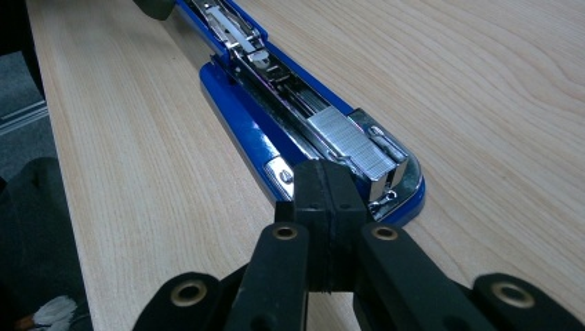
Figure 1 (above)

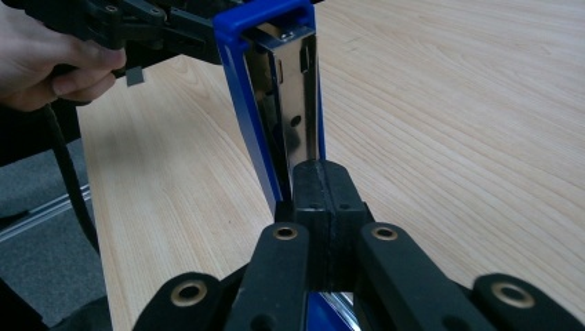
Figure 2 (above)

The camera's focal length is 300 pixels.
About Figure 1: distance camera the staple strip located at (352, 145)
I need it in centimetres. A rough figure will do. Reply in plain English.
The depth at the staple strip located at (352, 145) is 9 cm.

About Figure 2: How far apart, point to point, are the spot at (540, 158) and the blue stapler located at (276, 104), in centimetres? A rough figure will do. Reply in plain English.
Straight-line distance, the spot at (540, 158) to the blue stapler located at (276, 104): 20 cm.

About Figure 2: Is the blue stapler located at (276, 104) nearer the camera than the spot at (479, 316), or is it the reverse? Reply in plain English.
From the camera's viewpoint, the closer of the blue stapler located at (276, 104) and the spot at (479, 316) is the spot at (479, 316).

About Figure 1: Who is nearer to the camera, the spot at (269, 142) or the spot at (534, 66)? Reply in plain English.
The nearer to the camera, of the spot at (269, 142) and the spot at (534, 66), is the spot at (269, 142).

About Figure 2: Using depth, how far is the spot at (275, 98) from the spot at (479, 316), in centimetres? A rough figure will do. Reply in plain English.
The segment joining the spot at (275, 98) and the spot at (479, 316) has a length of 7 cm.

